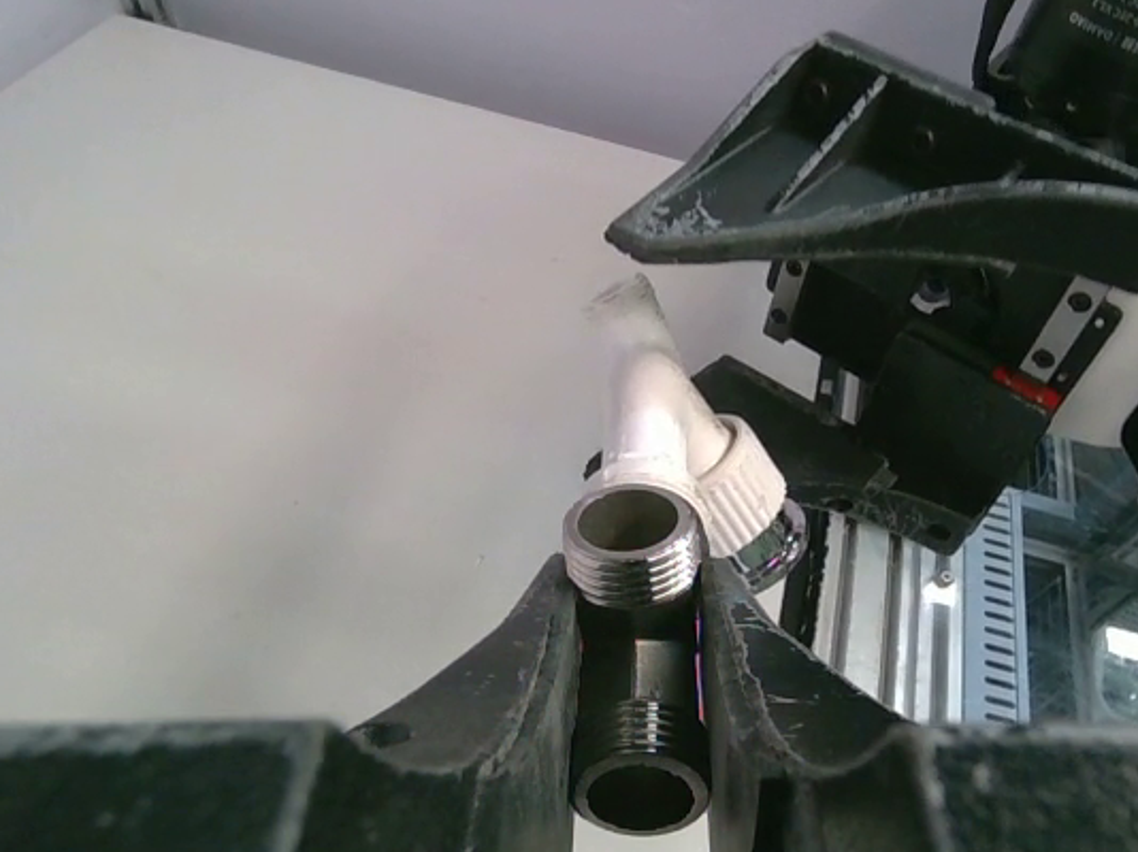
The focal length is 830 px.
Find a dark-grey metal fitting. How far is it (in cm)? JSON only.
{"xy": [621, 733], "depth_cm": 11.9}
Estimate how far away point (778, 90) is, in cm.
20.4
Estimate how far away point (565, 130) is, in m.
0.759
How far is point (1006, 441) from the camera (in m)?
0.243
